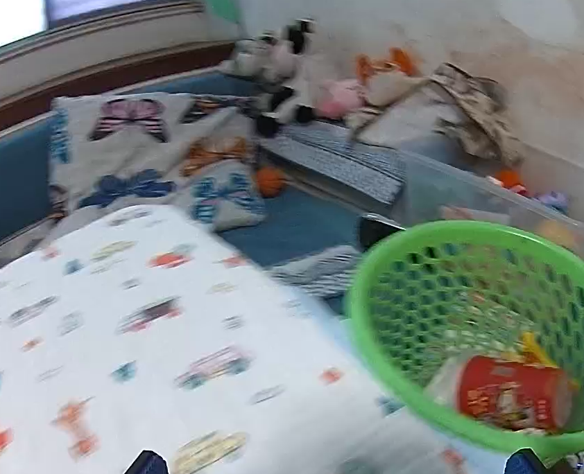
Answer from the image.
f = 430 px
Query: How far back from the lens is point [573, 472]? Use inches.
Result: Around 14.6 inches.
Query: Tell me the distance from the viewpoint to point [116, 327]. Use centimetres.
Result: Somewhere near 33.0 centimetres.
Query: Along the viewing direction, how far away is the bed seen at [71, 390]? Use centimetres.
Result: The bed seen at [71, 390] sits about 27.1 centimetres away.
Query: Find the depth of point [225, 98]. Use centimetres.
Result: 125.3 centimetres from the camera.
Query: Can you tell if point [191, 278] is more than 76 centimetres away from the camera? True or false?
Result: false
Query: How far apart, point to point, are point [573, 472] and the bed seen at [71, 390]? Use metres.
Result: They're about 0.541 metres apart.
